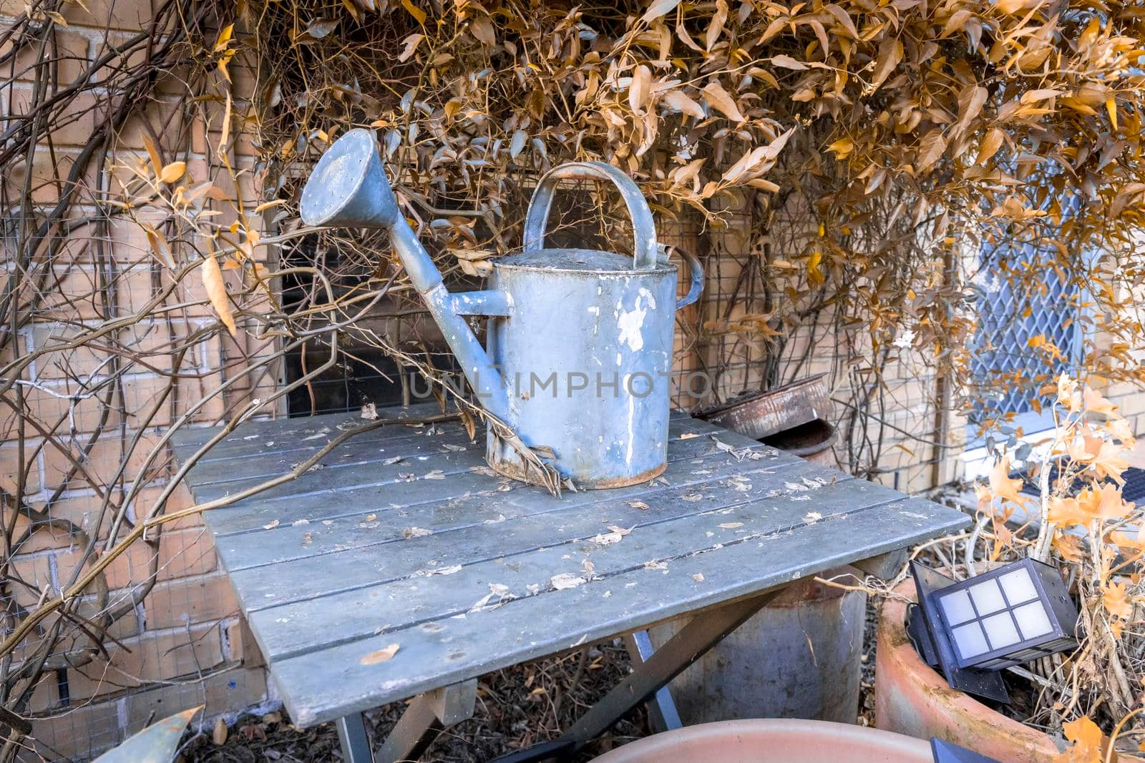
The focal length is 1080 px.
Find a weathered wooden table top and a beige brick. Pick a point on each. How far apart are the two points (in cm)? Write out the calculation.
Weathered wooden table top: at (502, 549), depth: about 109.1 cm
Beige brick: at (148, 661), depth: about 161.8 cm
Offset in the image plane: about 61.8 cm
Depth offset = 161.8 - 109.1 = 52.7 cm
Straight-line distance = sqrt(offset in the image plane^2 + depth offset^2) = sqrt(61.8^2 + 52.7^2) = 81.2 cm
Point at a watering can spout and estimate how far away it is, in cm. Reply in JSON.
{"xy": [376, 207], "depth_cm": 111.4}
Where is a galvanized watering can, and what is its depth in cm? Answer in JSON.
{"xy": [542, 322], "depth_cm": 122.4}
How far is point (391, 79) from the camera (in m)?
1.561
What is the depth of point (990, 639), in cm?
114.2
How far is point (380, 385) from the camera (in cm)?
179.6
